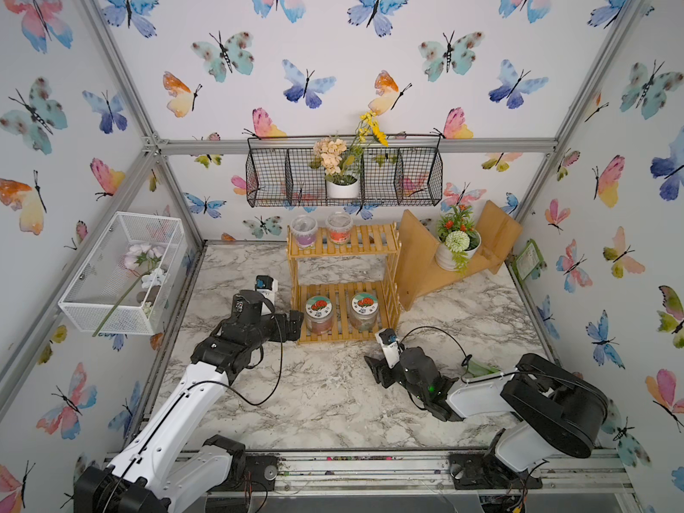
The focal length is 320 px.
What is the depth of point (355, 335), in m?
0.964
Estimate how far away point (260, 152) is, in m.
0.949
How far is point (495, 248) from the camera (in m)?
1.083
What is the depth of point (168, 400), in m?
0.478
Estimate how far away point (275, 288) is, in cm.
72.6
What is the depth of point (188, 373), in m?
0.515
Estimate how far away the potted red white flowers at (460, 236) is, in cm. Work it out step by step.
Opposite edges: (457, 270), (462, 203)
Physical span ≈ 20.1 cm
Span in the image = √((462 - 457)² + (270 - 203)²) = 67 px
Distance = focal length × physical span / span in the image = 320 × 20.1 / 67 = 96.0 cm
